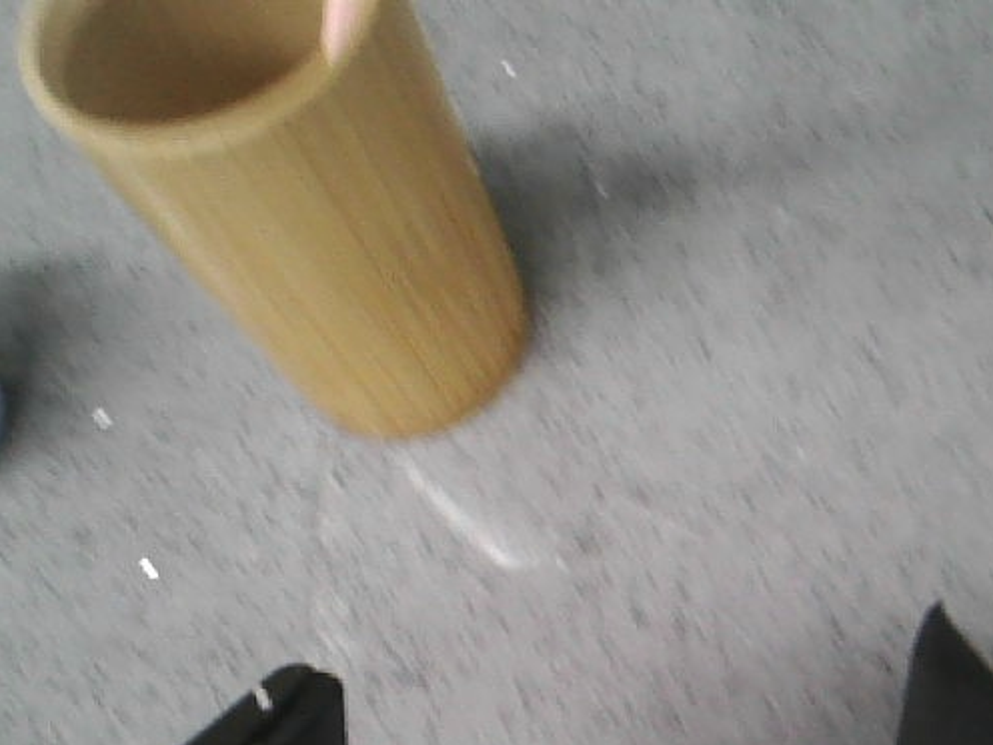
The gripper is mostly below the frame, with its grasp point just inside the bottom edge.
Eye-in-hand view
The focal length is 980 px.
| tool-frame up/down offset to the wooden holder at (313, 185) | Up 0.052 m |
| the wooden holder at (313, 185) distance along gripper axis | 0.114 m |
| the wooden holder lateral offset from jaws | Left 0.063 m |
